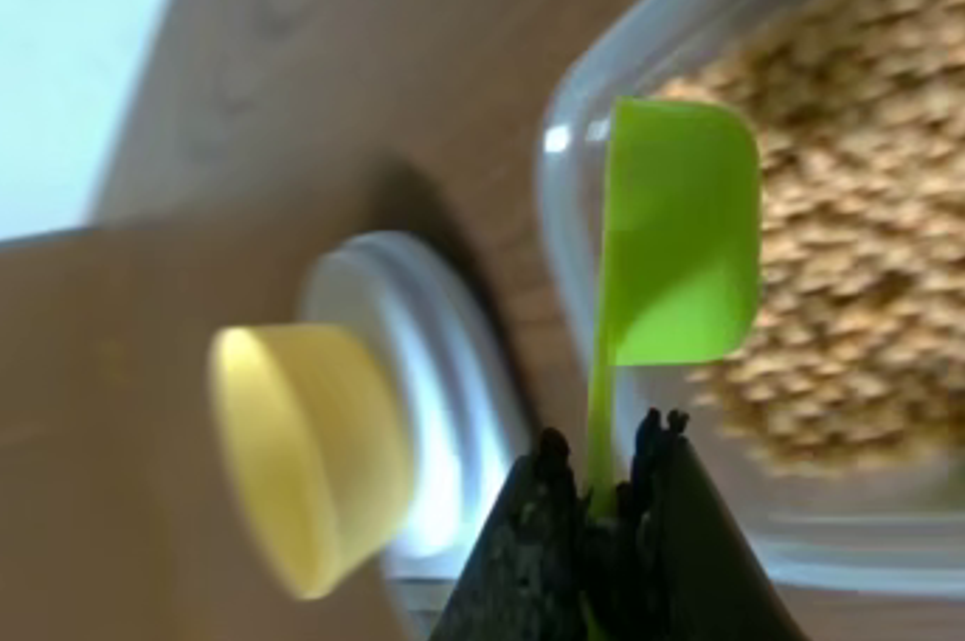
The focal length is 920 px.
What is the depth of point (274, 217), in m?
0.568
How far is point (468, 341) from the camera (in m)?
0.367
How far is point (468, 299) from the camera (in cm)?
37.8
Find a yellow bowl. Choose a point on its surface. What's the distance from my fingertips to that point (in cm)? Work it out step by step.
Where the fingertips would meet: pixel (577, 526), depth ≈ 9.5 cm
Yellow bowl: pixel (310, 411), depth ≈ 34.7 cm
Forward = object depth − fingertip depth = 34.7 − 9.5 = 25.2 cm
Right of the fingertips ≈ -10.2 cm
Down from the fingertips ≈ 4.9 cm
Total distance = √(forward² + right² + down²) = √(25.2² + (-10.2)² + 4.9²) = 27.6 cm
